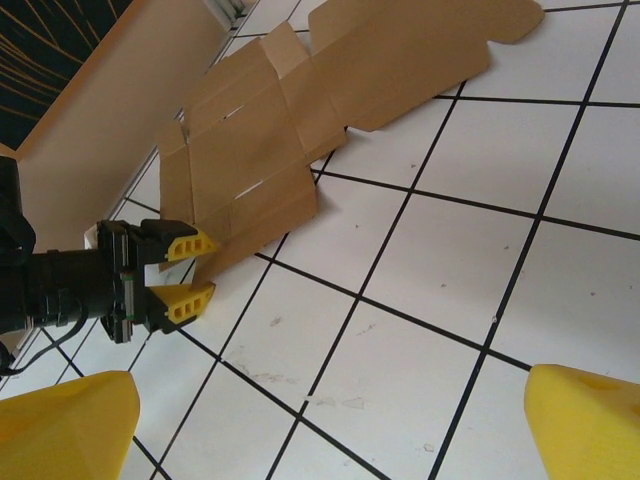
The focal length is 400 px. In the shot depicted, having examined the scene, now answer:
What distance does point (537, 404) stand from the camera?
0.289 ft

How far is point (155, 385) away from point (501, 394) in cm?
30.2

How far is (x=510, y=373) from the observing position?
0.788 feet

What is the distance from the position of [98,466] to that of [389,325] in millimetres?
232

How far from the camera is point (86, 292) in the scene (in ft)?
0.982

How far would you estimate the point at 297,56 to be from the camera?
19.57 inches

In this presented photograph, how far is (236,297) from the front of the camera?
37.3 cm

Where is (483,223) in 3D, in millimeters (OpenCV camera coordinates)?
(121, -15, 290)

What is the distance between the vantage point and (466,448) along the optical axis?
0.765 feet

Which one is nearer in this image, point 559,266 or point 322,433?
point 559,266

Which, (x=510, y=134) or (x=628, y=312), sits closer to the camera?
(x=628, y=312)

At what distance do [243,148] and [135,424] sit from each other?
0.411 m

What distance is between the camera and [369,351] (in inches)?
11.35

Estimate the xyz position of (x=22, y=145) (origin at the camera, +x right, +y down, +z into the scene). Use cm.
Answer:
(-40.2, -13.3, 52.8)

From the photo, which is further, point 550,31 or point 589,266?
point 550,31

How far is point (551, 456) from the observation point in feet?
0.275

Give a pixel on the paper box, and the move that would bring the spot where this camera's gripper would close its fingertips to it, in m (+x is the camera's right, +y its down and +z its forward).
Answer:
(301,111), offset (-0.023, -0.185, 0.356)
